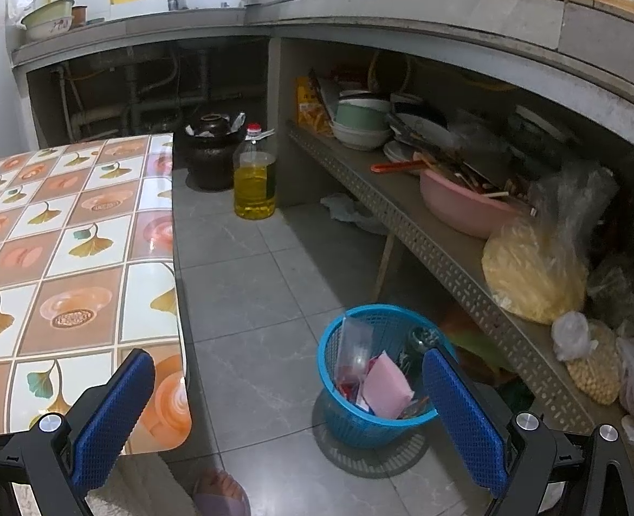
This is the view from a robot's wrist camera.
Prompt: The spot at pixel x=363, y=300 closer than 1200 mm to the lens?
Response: Yes

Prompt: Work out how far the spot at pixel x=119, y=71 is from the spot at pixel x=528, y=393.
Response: 1993 mm

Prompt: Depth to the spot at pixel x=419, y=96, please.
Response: 1103 mm

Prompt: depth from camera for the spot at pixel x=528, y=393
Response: 585 mm

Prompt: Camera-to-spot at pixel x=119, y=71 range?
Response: 1244 mm

